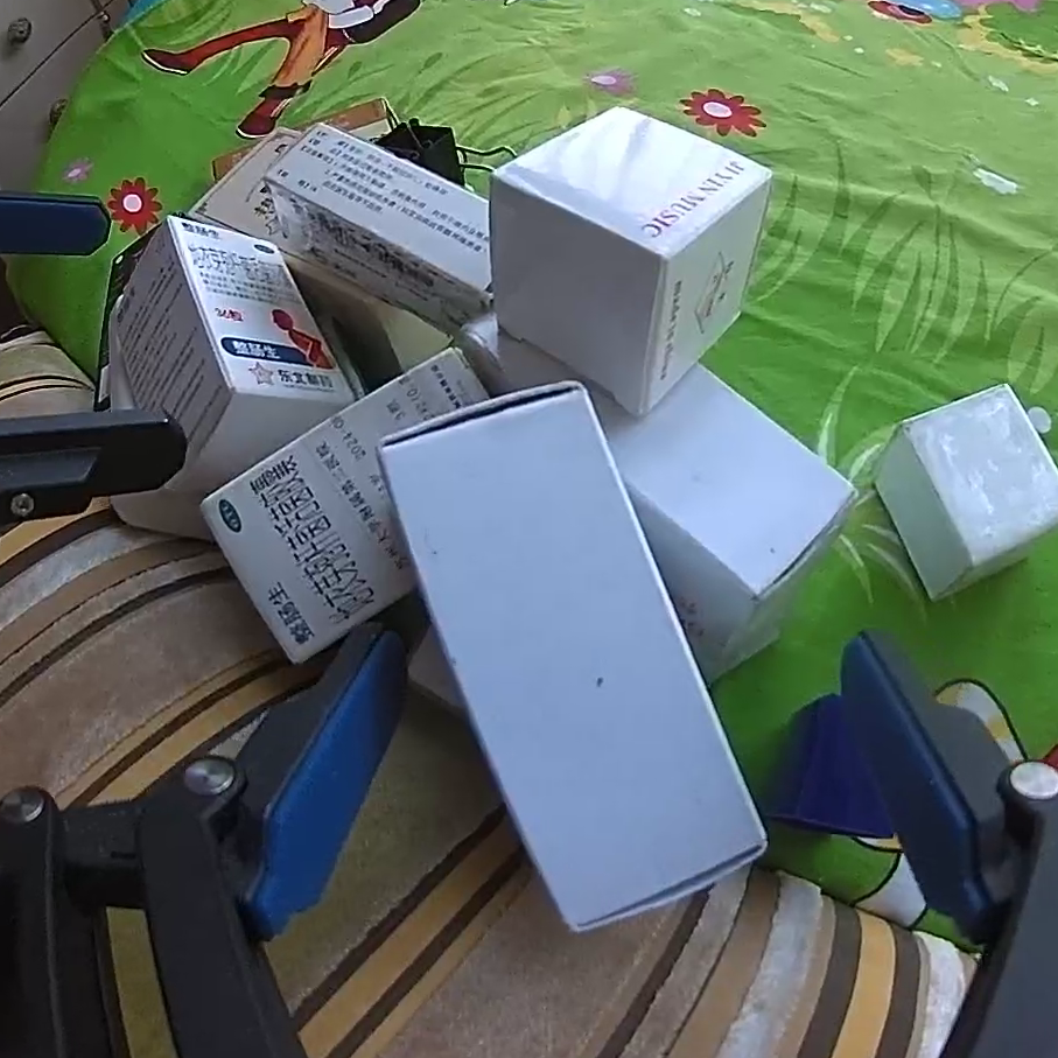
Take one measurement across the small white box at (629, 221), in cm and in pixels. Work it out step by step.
Actual size ≈ 5.4 cm
Edges: (546, 350), (689, 131)
Size in pixels = √((689 - 546)² + (350 - 131)²) = 262 px
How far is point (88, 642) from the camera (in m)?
0.13
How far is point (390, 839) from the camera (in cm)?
12.0
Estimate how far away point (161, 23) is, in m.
0.30
